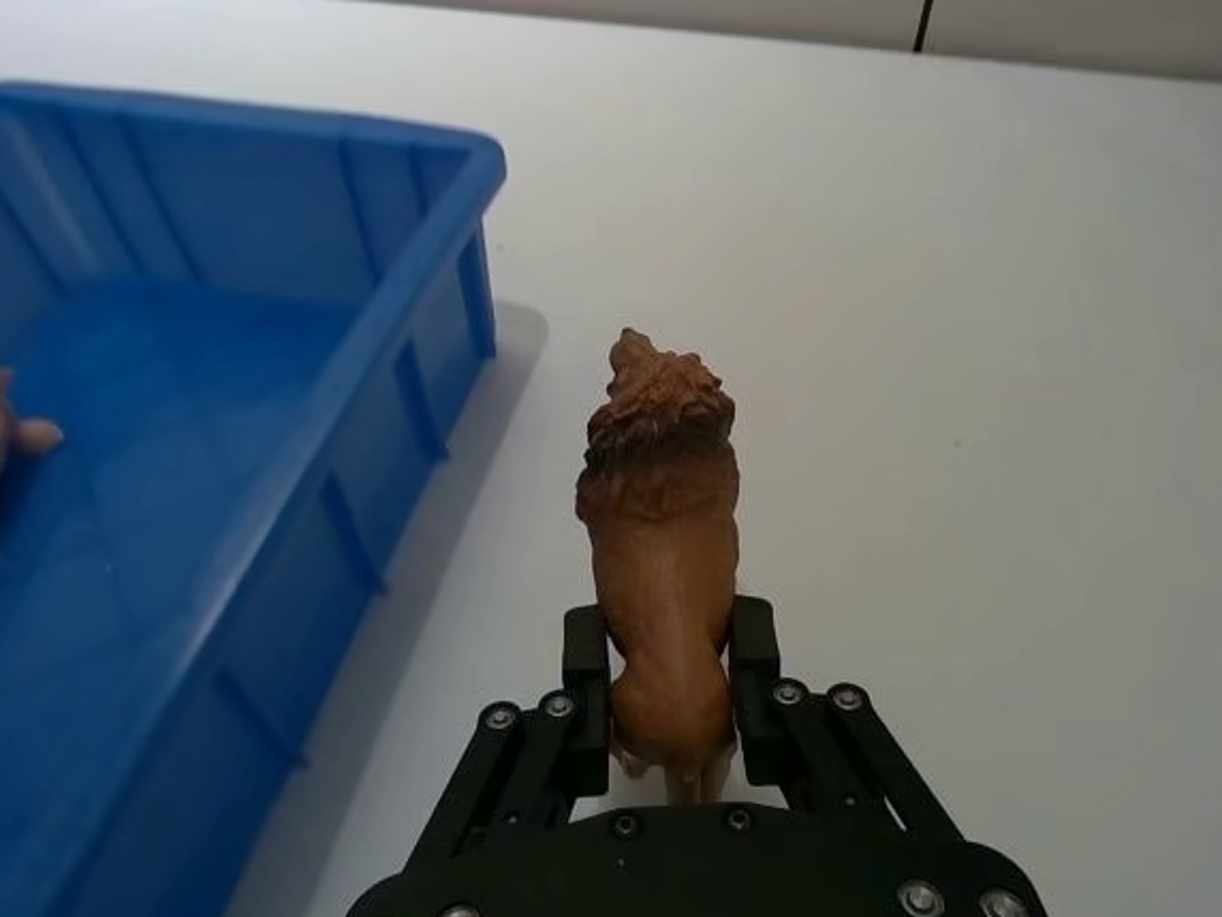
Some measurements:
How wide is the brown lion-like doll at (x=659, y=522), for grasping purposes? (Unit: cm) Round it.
3 cm.

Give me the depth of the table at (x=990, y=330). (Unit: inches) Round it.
12 in.

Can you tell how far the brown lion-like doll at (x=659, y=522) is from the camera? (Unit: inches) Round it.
6 in.

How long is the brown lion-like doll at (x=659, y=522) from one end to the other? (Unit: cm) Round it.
8 cm.

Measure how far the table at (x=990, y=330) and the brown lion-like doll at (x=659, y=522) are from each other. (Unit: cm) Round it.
20 cm.

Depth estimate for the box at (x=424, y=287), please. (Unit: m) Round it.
0.21 m.

